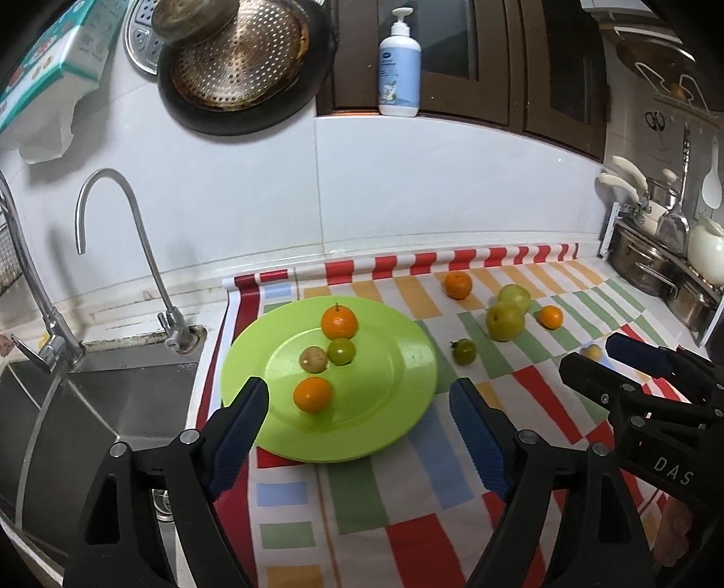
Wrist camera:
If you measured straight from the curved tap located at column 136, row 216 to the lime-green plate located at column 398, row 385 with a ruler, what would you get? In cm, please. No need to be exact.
34
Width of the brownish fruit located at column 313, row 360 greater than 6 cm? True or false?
False.
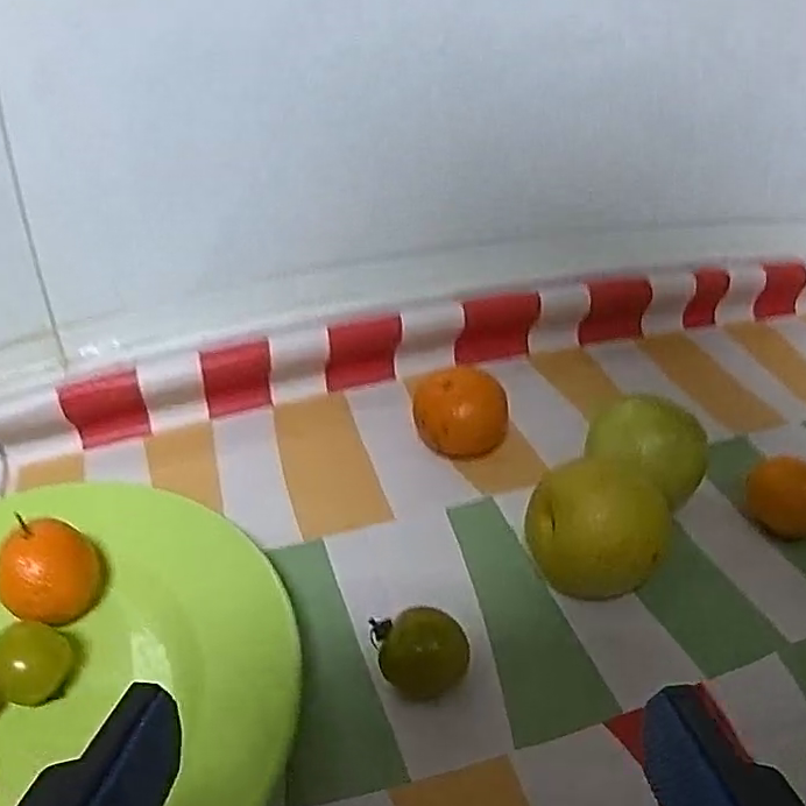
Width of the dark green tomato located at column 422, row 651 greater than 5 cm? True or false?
False.
